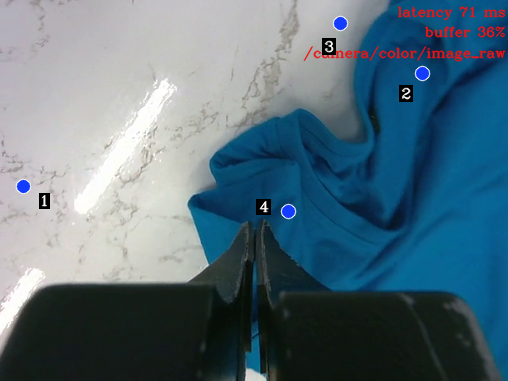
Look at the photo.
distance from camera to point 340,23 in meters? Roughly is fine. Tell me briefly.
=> Point 340,23 sits 0.20 m from the camera.
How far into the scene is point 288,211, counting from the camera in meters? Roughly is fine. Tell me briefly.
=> The depth of point 288,211 is 0.23 m.
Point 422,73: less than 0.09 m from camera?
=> nope
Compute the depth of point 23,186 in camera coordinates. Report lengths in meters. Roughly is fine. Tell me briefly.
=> Point 23,186 sits 0.21 m from the camera.
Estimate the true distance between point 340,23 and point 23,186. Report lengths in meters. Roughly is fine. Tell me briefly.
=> Between point 340,23 and point 23,186, the distance is 0.24 m.
